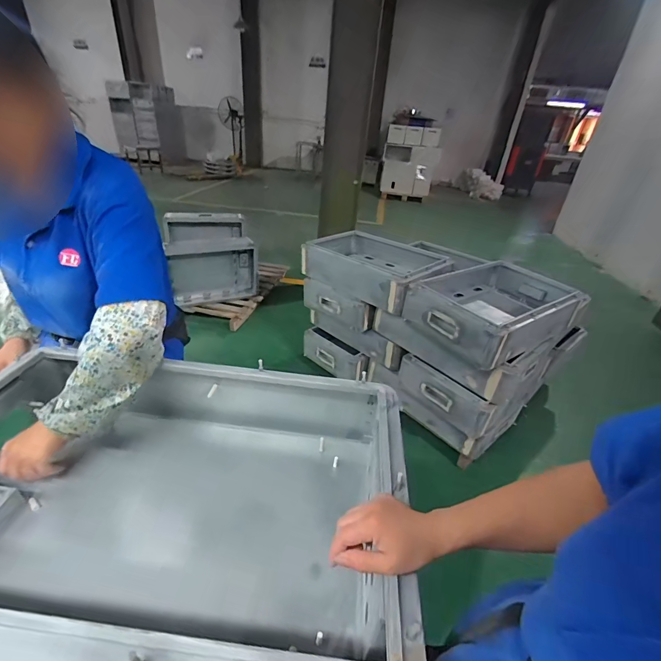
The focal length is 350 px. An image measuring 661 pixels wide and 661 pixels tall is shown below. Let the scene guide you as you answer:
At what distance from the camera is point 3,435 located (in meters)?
0.563

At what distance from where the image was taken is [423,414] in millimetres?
1547

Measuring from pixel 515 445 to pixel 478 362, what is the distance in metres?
0.664

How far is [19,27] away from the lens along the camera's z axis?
1.678 feet

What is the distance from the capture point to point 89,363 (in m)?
0.523

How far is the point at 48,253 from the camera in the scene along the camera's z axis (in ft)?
1.995

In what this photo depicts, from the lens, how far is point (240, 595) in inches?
17.61

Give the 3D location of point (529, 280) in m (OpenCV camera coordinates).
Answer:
(0.911, -0.229, 1.629)

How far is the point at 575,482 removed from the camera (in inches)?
14.38

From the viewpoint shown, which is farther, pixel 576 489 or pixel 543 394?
pixel 543 394

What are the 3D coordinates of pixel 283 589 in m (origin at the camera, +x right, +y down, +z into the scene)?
(-0.062, 0.341, 0.462)

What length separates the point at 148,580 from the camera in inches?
17.54

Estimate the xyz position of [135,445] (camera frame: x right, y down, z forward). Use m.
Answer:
(-0.352, 0.208, 0.630)

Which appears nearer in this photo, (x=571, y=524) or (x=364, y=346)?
(x=571, y=524)

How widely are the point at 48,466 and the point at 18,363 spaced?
0.609ft

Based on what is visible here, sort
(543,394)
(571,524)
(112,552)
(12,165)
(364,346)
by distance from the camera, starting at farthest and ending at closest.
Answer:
(543,394) > (364,346) > (12,165) > (112,552) > (571,524)

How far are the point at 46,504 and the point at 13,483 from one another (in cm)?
6.9

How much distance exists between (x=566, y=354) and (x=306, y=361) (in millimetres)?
1333

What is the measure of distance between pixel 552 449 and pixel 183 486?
1655 mm

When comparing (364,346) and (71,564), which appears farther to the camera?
(364,346)

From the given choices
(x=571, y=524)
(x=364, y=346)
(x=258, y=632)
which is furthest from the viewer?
(x=364, y=346)

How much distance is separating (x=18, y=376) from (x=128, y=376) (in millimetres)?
205

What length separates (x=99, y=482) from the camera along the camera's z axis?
0.562 metres
